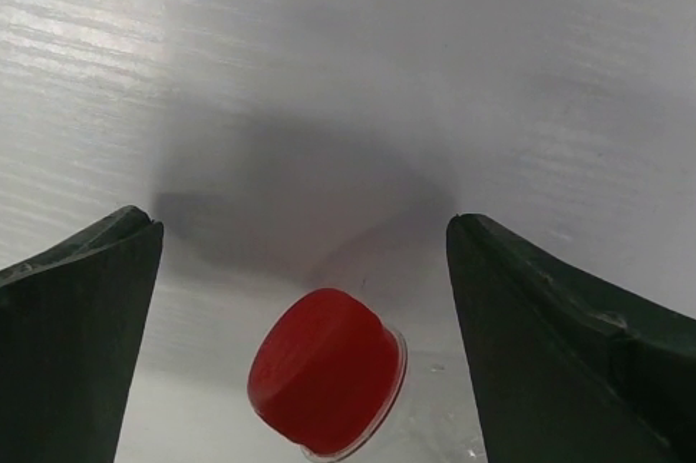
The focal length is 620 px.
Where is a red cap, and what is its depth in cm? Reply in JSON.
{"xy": [327, 370], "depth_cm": 13.5}
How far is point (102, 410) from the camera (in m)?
0.113
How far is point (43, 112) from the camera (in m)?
0.148
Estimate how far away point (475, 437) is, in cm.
18.4
